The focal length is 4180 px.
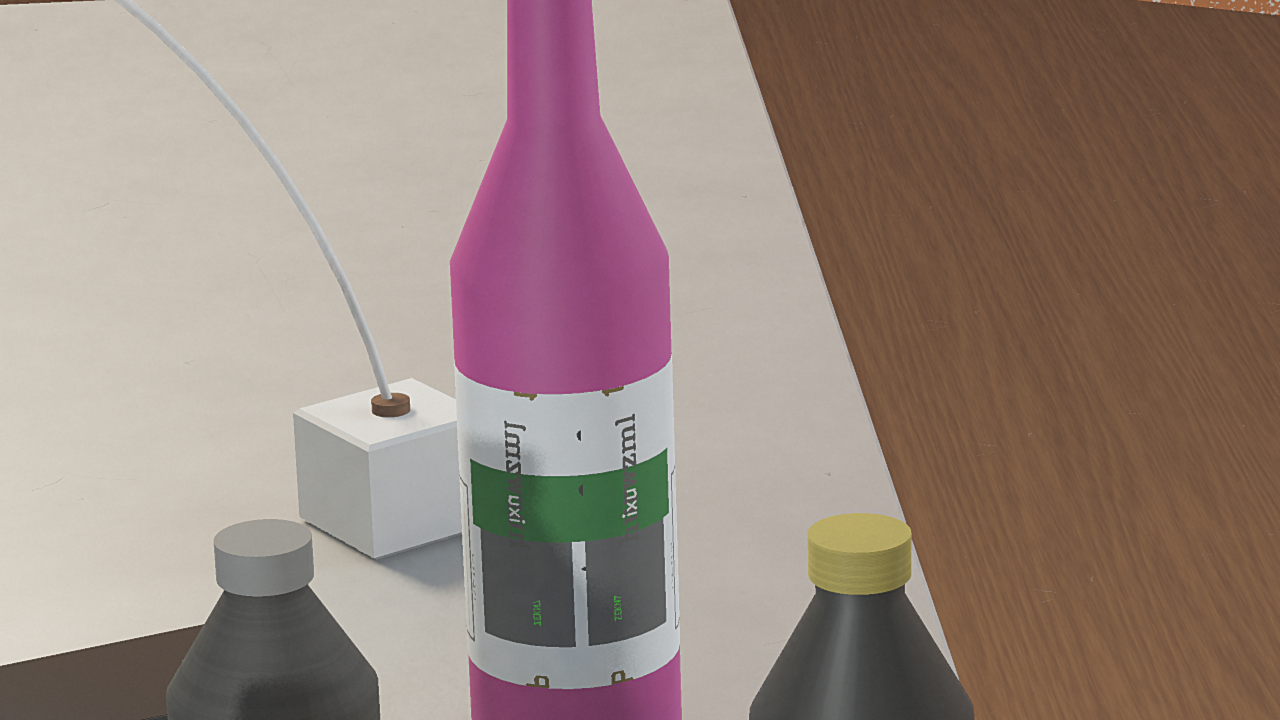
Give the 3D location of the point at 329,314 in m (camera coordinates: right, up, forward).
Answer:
(-0.146, 0.021, 1.963)

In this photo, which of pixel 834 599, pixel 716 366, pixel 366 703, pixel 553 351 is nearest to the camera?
pixel 834 599

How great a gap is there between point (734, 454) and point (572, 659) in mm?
332

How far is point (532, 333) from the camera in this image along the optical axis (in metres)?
1.42

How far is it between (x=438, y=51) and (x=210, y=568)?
29.60 inches

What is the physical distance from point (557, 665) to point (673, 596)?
0.05 m

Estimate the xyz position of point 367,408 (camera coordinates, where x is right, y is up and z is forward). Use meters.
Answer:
(-0.111, -0.020, 1.703)

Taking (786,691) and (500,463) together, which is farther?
(500,463)

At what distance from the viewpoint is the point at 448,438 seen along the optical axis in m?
1.68

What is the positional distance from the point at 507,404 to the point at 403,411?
0.874ft

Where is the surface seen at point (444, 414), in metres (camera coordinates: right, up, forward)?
(-0.079, -0.022, 1.693)

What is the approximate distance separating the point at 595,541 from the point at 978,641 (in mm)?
1639

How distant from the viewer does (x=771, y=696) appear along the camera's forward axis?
121.6cm

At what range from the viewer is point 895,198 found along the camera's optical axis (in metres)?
4.05

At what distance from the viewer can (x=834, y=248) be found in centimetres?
390.9

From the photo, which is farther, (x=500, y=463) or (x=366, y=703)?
(x=500, y=463)

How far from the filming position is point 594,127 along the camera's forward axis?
142.3cm

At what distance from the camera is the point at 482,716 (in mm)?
1488

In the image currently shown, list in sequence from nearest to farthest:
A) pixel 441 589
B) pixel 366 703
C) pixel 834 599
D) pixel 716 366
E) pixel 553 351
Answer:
pixel 834 599 < pixel 366 703 < pixel 553 351 < pixel 441 589 < pixel 716 366

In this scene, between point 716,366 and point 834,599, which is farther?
point 716,366

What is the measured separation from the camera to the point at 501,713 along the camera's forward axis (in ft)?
4.85

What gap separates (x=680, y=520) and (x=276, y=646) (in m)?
0.46

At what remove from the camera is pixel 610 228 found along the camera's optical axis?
1.42 metres
